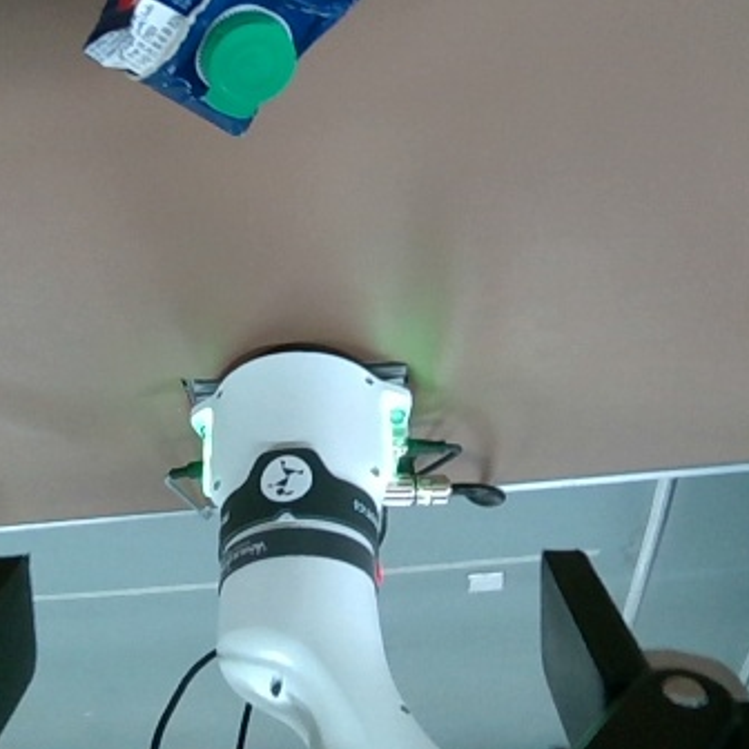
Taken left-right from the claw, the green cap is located 2.0 centimeters left.
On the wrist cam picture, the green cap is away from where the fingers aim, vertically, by 10.9 centimeters up.
